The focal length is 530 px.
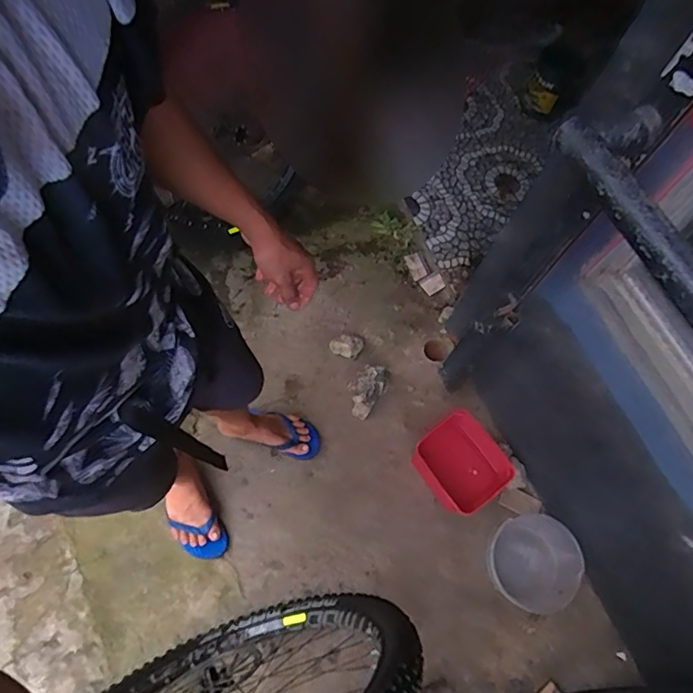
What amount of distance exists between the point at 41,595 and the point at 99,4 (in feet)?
4.38

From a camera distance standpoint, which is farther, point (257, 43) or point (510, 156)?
point (510, 156)

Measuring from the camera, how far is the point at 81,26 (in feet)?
0.79

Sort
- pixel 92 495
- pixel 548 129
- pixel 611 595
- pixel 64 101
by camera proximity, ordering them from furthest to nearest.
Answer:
pixel 548 129, pixel 611 595, pixel 92 495, pixel 64 101

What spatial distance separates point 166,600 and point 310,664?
0.36 metres

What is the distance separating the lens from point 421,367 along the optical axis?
1.50m

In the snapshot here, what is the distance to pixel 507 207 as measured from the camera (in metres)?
1.72

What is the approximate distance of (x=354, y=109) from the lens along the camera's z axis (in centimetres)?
172.6

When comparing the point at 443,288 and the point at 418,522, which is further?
the point at 443,288

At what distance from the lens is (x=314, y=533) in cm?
131.0

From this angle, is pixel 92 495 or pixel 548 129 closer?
pixel 92 495

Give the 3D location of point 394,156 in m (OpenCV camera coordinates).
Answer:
(0.162, -0.636, 1.765)

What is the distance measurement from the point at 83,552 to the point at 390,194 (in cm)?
132.4

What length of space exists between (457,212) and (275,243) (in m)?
1.17

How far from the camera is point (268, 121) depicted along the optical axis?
1.50 m

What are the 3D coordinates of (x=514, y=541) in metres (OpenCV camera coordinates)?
(0.421, 0.489, 1.322)

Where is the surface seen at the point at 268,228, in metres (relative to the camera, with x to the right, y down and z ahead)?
(-0.093, -0.141, 0.627)

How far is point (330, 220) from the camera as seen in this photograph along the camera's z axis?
1633mm

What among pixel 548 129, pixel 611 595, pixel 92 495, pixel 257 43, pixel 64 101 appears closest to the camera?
pixel 64 101

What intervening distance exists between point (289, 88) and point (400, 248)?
1.857 ft

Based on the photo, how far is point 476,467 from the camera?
1.36m

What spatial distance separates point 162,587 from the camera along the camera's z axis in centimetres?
123.6

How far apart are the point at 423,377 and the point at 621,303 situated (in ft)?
2.09
